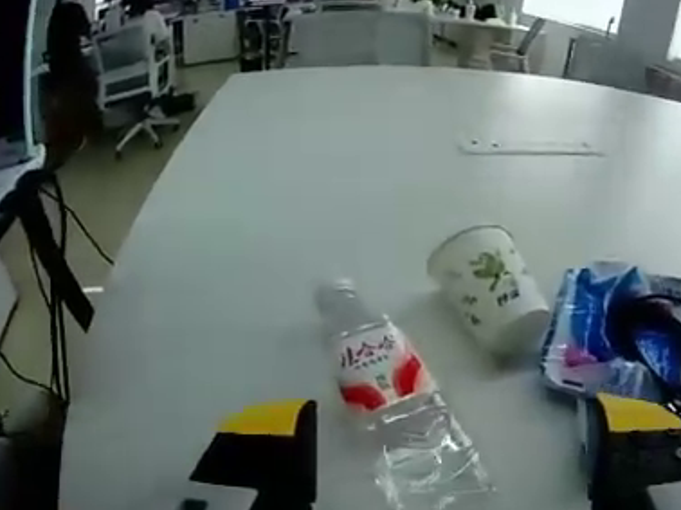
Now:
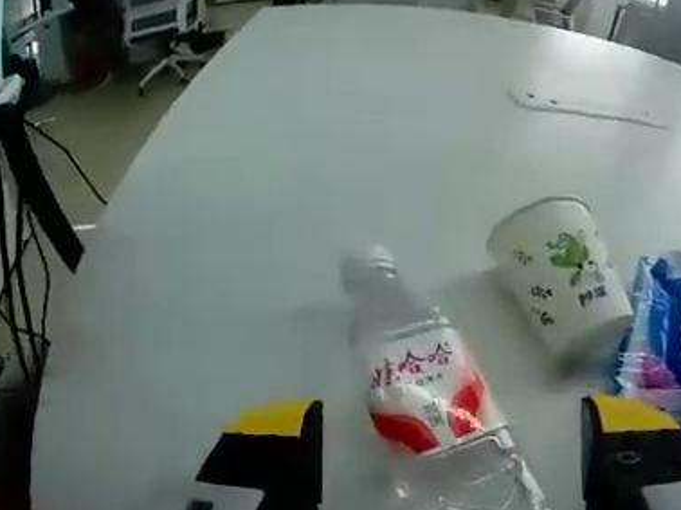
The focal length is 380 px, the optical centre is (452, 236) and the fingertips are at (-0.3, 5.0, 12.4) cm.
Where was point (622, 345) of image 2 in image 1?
[547, 339]
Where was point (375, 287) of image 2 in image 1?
[339, 305]
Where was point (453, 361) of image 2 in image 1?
[395, 347]
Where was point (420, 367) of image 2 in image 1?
[372, 352]
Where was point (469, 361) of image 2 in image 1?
[408, 348]
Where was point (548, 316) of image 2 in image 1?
[476, 318]
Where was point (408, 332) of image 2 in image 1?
[362, 330]
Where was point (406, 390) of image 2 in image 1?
[363, 367]
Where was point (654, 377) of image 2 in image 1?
[575, 361]
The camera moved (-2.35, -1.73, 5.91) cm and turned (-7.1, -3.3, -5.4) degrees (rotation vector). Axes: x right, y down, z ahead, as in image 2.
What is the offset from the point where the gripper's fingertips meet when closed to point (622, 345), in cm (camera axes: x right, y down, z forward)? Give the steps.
Same point in image 1: (547, 339)
Lens distortion: too large to triangulate
Depth by eye ≈ 20.6 cm
Right of the camera ≈ 10.2 cm
Down from the camera ≈ 6.5 cm
Offset = (right, down, depth) - fingertips = (10.2, 6.5, 20.6) - (-0.3, 5.0, 12.4) = (10.5, 1.5, 8.2) cm
Would closing now pinch that exact spot? no
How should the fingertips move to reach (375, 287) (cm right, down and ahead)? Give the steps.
Same point in image 1: (339, 305)
Lens distortion: small
With the camera's turn undone = (339, 305) rotated by (7.1, 3.3, 5.4) degrees = (360, 247)
Parallax in y = 247 - 287 = -40 px
Pixels from centre = 247 - 236 = 11 px
Depth = (focal length × move down - pixels from centre × move ahead) / parallax = (380 × (-1.73) - 11 × 5.91) / (-40) = (-657.4 - 65.01) / (-40) = -722.41 / (-40) = 18.1 cm
Right of the camera ≈ -3.8 cm
Down from the camera ≈ 2.5 cm
Offset = (right, down, depth) - fingertips = (-3.8, 2.5, 18.1) - (-0.3, 5.0, 12.4) = (-3.5, -2.5, 5.7) cm
Would closing now pinch that exact spot? no
